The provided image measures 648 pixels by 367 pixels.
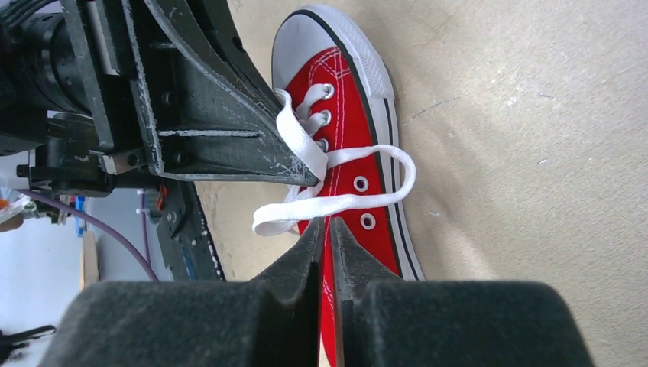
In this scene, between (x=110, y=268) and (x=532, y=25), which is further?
(x=110, y=268)

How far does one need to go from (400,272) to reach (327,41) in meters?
0.132

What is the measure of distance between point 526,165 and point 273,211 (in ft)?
0.388

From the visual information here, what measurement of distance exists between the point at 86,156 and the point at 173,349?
1.381ft

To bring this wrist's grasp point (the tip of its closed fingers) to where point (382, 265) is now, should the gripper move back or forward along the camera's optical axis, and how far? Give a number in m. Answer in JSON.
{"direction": "back", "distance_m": 0.060}

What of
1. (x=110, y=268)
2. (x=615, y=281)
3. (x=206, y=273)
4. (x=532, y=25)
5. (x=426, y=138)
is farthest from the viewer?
(x=110, y=268)

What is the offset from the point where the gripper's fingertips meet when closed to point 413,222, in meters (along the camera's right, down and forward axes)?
(0.050, 0.004, 0.044)

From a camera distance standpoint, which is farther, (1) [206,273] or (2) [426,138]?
(1) [206,273]

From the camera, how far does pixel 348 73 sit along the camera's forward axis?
0.180 m

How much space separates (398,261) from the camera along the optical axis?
17.0cm

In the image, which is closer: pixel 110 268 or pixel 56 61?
pixel 56 61

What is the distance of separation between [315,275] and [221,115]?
10.0 cm

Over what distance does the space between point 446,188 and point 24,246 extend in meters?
2.881

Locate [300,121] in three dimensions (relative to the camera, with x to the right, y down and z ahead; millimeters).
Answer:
(-16, -37, 183)

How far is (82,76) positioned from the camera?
0.479 feet

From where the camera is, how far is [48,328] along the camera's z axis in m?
2.001

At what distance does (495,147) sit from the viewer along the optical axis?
162 millimetres

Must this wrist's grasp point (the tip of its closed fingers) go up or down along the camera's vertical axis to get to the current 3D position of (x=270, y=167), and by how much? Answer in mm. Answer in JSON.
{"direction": "up", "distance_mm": 26}

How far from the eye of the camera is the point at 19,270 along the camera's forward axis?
2082 millimetres

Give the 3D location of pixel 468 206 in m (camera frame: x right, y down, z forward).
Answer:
(0.071, 0.009, 0.171)

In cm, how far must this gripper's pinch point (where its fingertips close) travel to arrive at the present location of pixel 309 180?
2.2

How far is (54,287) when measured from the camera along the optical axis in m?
2.131

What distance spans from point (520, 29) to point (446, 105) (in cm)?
4.7

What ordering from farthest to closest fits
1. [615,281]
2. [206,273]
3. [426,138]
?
[206,273] → [426,138] → [615,281]

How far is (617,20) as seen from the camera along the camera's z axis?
0.130 m

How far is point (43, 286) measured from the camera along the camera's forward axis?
6.909 feet

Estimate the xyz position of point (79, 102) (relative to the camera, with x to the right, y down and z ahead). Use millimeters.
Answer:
(-132, -45, 173)
